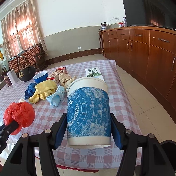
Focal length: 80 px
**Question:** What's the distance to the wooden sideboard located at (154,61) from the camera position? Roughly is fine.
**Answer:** 632 millimetres or so.

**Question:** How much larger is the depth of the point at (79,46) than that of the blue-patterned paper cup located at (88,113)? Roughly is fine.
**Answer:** Looks like 2317 millimetres.

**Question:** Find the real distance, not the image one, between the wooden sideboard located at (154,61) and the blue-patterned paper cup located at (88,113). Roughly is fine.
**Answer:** About 944 millimetres, straight-line.

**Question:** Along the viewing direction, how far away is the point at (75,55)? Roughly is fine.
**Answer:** That's 2542 millimetres.

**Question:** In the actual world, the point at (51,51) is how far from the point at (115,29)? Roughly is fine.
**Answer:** Looks like 2039 millimetres.

